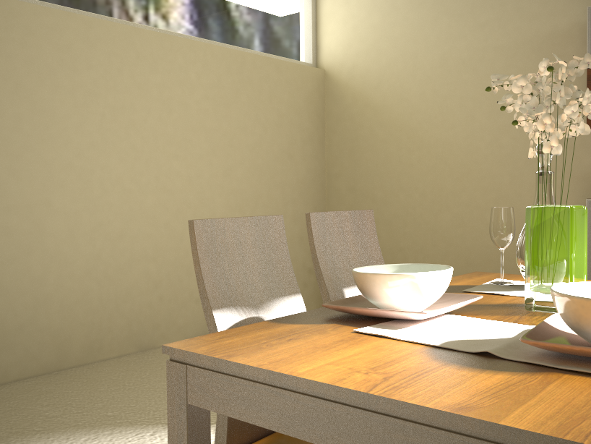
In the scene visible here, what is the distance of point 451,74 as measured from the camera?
5.10 m

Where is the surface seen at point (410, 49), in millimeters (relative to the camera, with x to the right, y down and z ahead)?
(949, -1430, 5328)

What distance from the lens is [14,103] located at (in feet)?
12.0

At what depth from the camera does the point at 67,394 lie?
3.45 meters

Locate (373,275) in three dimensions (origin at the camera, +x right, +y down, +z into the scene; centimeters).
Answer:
(17, 12, 142)

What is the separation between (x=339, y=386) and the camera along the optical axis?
37.7 inches

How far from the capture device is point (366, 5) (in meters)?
5.58

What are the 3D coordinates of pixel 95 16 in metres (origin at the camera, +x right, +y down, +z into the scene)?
(-1.31, -1.35, 4.15)

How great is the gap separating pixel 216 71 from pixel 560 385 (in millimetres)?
4253

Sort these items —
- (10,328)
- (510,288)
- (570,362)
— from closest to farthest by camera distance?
(570,362) < (510,288) < (10,328)

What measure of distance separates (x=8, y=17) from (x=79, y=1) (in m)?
0.59

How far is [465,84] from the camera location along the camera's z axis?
16.5 feet

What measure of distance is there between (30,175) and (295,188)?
2441mm

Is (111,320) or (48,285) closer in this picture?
(48,285)

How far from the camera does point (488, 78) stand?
4916 millimetres

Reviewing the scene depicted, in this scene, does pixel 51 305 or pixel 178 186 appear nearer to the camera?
pixel 51 305

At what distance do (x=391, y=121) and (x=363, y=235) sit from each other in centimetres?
345

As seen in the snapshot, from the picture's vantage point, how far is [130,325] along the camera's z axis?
430 centimetres

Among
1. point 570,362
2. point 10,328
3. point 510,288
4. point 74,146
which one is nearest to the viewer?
point 570,362

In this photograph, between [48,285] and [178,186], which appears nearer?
[48,285]

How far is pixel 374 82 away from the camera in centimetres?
556

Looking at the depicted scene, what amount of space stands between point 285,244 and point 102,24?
2.90 metres

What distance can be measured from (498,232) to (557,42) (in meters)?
3.22
